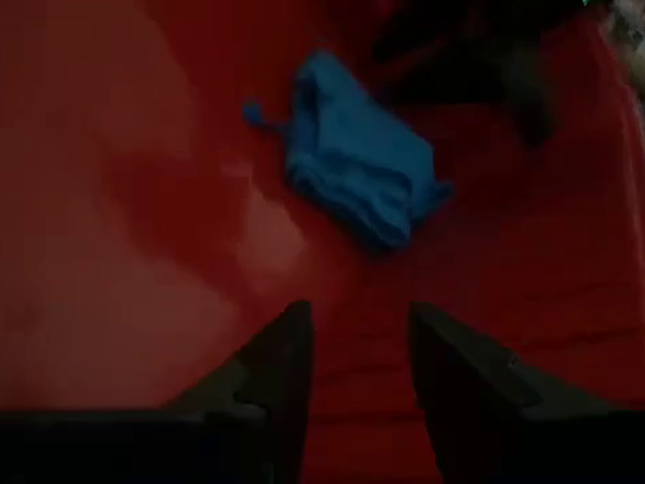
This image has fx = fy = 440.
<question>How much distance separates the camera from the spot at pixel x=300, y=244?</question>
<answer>311 mm</answer>
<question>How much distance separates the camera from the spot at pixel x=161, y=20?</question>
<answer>292 mm</answer>
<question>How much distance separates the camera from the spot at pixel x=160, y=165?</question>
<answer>256 mm</answer>
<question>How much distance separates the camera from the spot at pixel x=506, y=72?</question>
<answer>221 mm</answer>
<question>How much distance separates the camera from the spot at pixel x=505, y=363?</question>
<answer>72 mm</answer>
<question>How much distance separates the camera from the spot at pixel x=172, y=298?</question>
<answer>235 mm</answer>
